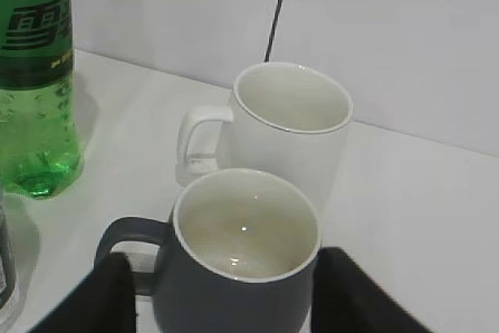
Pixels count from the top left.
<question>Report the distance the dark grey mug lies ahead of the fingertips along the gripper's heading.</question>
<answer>101 millimeters</answer>
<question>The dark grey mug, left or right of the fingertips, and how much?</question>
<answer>right 2 millimeters</answer>
